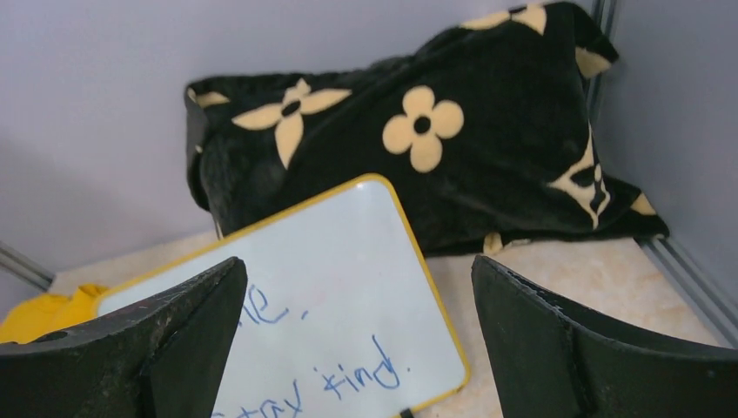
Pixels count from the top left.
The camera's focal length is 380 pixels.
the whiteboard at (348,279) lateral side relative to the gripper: left
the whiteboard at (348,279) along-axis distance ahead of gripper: 13 centimeters
